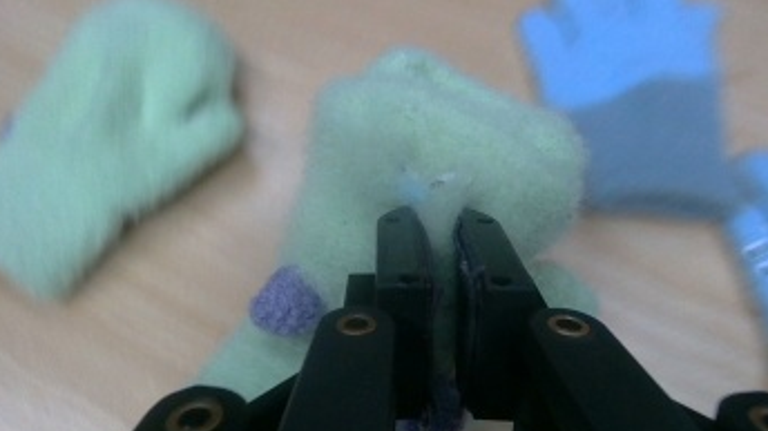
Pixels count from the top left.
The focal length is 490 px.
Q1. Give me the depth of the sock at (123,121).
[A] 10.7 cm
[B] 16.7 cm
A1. B

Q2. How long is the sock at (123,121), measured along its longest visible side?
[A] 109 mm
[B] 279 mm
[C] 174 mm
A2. A

